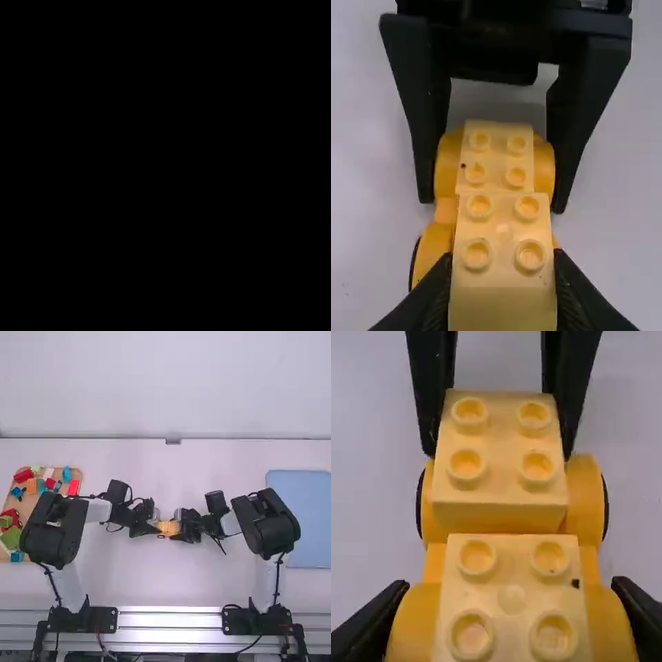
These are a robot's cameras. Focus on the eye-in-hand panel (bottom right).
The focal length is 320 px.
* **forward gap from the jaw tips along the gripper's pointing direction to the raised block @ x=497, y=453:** 0.006 m.
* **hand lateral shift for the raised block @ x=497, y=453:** Left 0.004 m.
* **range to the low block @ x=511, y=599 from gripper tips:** 0.029 m.
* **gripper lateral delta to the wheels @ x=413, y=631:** Left 0.022 m.
